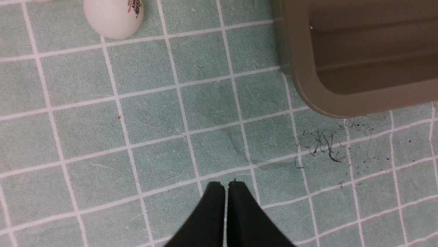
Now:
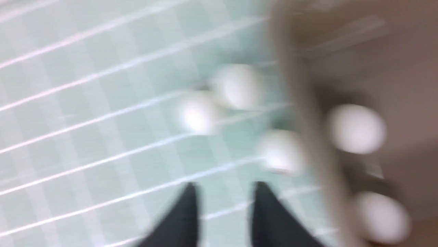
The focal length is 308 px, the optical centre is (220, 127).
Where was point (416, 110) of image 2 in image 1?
out of view
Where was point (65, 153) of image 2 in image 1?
out of view
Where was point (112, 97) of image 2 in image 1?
out of view
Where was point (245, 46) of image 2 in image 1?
out of view
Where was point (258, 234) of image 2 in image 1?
on the gripper
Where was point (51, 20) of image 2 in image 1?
out of view
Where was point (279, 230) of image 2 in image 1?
on the gripper
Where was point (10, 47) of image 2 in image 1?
out of view
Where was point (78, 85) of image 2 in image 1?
out of view
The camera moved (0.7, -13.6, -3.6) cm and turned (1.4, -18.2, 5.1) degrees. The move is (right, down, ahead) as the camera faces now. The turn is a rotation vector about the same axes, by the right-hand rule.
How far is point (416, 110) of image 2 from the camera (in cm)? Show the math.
Match in image 1: out of view, so can't triangulate
Estimated depth ≈ 26.6 cm
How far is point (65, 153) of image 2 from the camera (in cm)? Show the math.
Match in image 1: out of view, so can't triangulate
Estimated depth ≈ 29.5 cm
